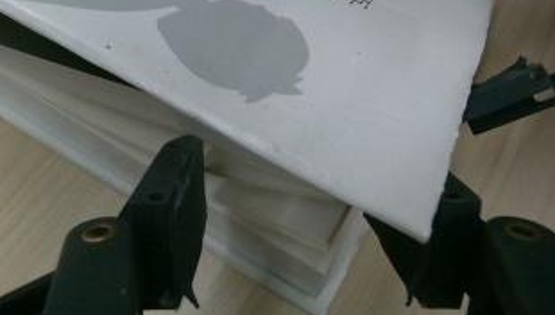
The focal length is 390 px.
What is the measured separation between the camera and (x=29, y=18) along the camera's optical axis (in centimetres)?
7.9

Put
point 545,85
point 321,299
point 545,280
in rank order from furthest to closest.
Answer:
point 321,299 > point 545,85 > point 545,280

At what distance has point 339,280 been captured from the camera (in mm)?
143

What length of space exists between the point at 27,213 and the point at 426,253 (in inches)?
5.76

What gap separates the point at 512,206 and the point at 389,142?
11.2 centimetres

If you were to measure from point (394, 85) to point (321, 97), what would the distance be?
0.054 feet

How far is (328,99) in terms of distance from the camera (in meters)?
0.074

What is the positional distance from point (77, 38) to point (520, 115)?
117 millimetres

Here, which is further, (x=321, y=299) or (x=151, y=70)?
(x=321, y=299)

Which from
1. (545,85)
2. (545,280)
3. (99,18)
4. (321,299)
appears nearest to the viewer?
(545,280)

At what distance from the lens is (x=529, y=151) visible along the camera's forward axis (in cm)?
16.4

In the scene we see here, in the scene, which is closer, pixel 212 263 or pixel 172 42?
pixel 172 42

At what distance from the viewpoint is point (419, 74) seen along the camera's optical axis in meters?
0.082

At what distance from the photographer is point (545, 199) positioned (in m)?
0.156

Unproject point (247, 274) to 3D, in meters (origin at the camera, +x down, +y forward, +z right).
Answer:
(0.041, 0.139, -0.011)

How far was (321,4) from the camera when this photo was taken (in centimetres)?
9.2

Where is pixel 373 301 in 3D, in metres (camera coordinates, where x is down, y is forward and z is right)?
(0.050, 0.141, 0.033)

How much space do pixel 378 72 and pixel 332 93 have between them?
0.50 inches

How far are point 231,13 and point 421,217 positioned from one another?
0.057m

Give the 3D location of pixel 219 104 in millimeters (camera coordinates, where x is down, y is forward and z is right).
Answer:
(-10, 71, -11)

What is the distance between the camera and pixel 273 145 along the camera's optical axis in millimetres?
67

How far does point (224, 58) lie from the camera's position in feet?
0.253
